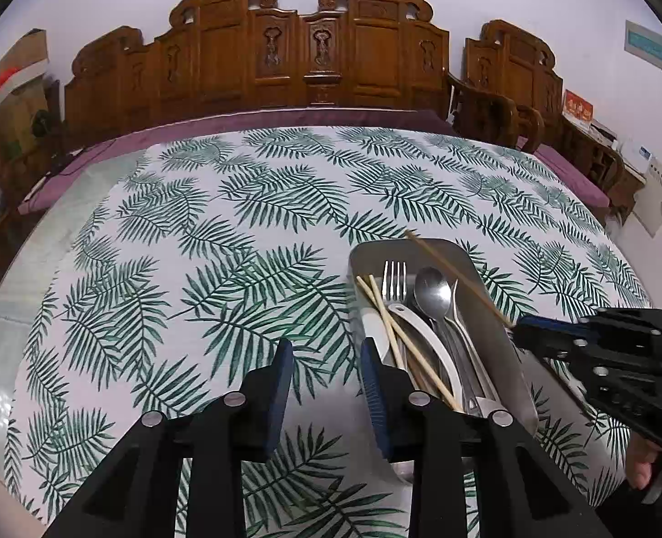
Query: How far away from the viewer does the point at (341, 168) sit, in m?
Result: 0.464 meters
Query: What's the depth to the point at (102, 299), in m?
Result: 0.263 meters
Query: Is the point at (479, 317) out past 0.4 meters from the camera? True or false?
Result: False
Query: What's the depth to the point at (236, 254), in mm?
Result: 319 millimeters
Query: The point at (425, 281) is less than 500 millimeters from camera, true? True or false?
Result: True
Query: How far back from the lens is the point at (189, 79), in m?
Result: 0.965 meters
